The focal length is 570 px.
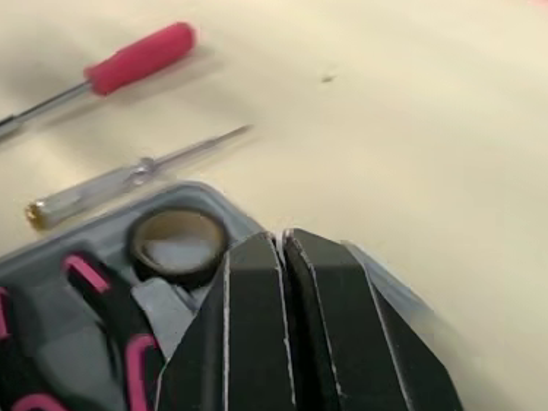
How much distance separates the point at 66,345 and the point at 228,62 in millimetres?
241

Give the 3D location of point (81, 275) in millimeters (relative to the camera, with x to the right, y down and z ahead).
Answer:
(-72, 26, 205)

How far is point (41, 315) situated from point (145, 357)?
5.6 centimetres

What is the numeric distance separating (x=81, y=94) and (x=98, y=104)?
0.019 metres

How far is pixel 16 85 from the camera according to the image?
0.359 meters

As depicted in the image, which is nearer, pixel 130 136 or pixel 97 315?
pixel 97 315

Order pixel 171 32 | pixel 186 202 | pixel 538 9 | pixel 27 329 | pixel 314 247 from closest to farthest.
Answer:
pixel 314 247, pixel 27 329, pixel 186 202, pixel 171 32, pixel 538 9

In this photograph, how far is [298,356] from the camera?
0.066 metres

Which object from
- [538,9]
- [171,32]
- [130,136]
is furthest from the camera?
[538,9]

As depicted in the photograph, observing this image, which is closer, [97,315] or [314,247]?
[314,247]

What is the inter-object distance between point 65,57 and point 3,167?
5.08 inches

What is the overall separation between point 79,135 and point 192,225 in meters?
0.122

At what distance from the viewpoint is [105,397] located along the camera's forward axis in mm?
178

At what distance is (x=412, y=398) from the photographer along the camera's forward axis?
0.203 ft

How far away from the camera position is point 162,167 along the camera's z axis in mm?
286

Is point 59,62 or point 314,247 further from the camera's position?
point 59,62

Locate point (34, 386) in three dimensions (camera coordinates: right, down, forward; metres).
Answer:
(-0.075, 0.056, 0.169)

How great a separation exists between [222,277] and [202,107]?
271 millimetres

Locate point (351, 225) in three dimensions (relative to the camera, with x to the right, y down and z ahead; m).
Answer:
(0.033, 0.009, 0.253)

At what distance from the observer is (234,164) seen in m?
0.290

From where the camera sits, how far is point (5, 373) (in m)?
0.173

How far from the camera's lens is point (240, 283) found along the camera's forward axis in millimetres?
73

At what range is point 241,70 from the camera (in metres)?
0.372
